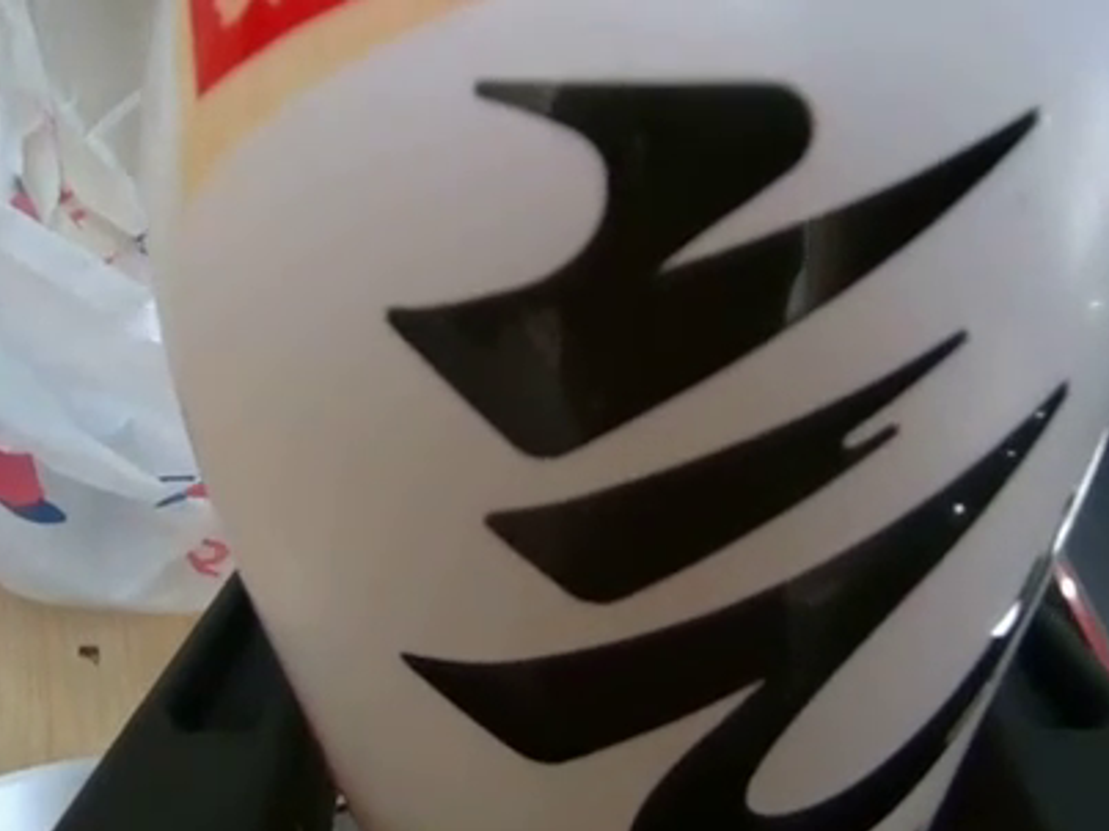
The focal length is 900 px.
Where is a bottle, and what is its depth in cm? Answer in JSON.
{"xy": [650, 276], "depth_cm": 5.0}
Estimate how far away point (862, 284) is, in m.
0.050
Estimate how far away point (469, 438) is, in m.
0.055
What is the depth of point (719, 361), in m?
0.052
